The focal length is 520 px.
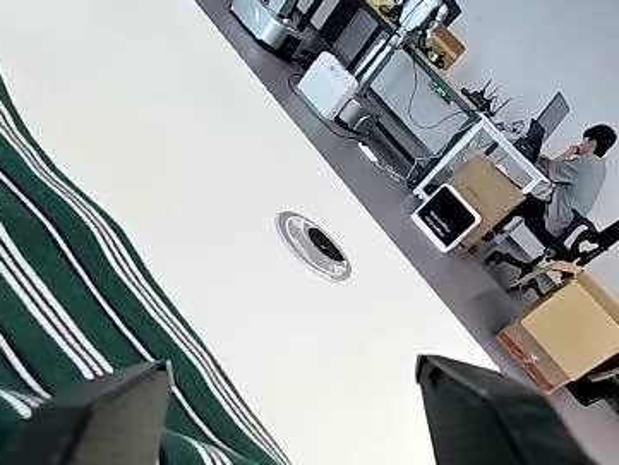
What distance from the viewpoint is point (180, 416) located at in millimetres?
170

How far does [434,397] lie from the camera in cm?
8.8

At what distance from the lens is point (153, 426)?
0.09 m

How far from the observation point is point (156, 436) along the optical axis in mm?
91

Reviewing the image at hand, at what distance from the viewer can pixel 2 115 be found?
0.24 metres

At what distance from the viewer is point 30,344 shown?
153mm
